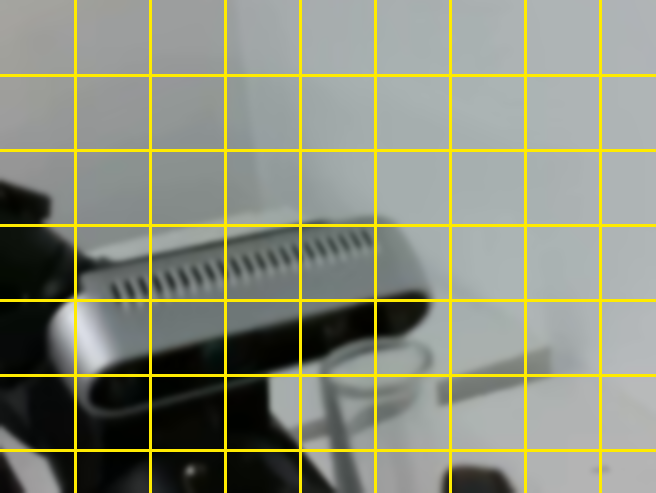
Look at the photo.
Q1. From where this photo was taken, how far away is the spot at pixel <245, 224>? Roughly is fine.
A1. 1338 millimeters

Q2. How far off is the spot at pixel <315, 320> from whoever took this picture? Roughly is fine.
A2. 221 millimeters

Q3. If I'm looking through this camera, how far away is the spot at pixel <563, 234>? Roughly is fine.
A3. 823 millimeters

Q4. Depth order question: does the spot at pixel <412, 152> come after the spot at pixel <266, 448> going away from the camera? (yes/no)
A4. yes

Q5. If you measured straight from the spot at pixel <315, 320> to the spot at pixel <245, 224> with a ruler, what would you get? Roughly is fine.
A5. 1123 millimeters

